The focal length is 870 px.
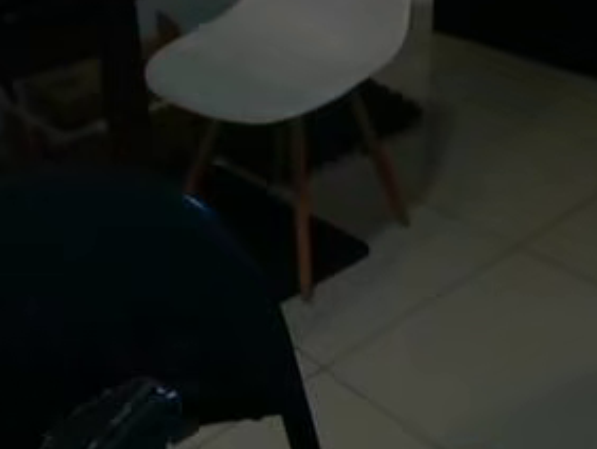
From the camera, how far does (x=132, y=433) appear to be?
3.64 inches

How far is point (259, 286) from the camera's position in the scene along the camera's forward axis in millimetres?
563

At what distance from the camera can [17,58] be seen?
2.970 ft

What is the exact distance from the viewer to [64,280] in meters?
0.526

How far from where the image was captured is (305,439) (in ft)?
1.915

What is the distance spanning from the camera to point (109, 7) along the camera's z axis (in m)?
0.954

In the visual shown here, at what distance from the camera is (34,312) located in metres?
0.520

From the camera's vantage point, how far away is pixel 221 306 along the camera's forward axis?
21.86 inches
